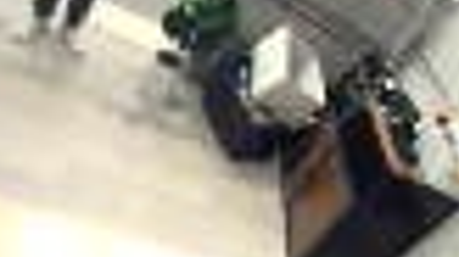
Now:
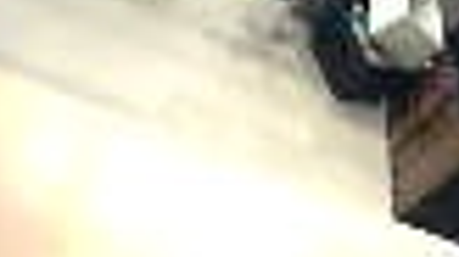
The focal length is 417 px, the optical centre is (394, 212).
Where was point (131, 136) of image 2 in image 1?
[23, 220]
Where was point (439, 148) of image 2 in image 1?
[322, 198]
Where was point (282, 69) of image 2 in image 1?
[176, 136]
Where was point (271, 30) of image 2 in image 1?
[163, 99]
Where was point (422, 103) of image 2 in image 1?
[308, 157]
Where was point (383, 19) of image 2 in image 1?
[265, 82]
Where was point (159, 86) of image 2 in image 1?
[59, 159]
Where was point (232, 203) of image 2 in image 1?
out of view
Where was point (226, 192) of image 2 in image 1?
out of view
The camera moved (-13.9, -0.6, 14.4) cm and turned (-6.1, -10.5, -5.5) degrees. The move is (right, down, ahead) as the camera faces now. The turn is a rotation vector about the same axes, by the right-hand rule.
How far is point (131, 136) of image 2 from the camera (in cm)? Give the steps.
In image 1: (23, 220)
Lens distortion: too large to triangulate
Depth ≈ 41.2 cm
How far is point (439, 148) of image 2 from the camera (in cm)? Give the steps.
In image 1: (322, 198)
Lens distortion: small
Corrected for the turn = (322, 198) rotated by (6.1, 10.5, 5.5) degrees = (403, 151)
Disparity in x = 403 - 439 = -36 px
Pixels from centre = 403 - 394 = 9 px
Depth = (focal length × move right - pixels from centre × move ahead) / disparity = (417 × (-13.9) - 9 × 14.4) / (-36) = (-5796.3 - 129.6) / (-36) = -5925.9 / (-36) = 164.6 cm
